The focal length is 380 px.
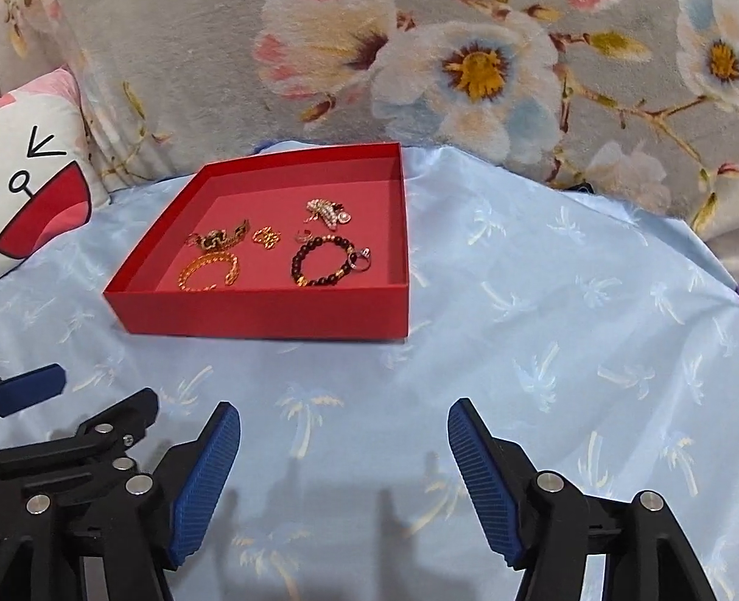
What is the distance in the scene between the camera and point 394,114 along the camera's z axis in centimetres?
41.1

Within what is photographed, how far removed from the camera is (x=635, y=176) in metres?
0.362

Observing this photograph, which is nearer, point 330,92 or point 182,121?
point 330,92

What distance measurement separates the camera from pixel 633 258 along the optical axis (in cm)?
30.2

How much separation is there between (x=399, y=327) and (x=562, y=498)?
189 millimetres

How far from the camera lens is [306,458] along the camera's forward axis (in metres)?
0.198

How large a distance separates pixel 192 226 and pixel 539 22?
0.439m

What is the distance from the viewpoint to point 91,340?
272 mm

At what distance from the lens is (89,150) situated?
0.523 metres

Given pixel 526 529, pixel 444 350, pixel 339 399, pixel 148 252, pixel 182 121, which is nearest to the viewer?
pixel 526 529

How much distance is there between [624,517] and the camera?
0.213ft

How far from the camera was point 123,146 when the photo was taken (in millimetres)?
497

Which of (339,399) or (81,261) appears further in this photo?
(81,261)

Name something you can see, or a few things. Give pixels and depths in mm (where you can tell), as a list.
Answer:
- cat-face pillow (8, 197)
- pearly brooch (327, 210): 368 mm
- red tray (263, 313): 250 mm
- gold chain bracelet (209, 271)
- dark bead bracelet (327, 262)

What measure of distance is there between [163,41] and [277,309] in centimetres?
42.3

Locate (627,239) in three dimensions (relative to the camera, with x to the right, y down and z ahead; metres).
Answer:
(0.265, -0.064, 0.317)

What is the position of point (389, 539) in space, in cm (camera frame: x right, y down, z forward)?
(1.2, 11.8, 16.0)

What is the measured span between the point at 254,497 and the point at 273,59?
0.445 metres
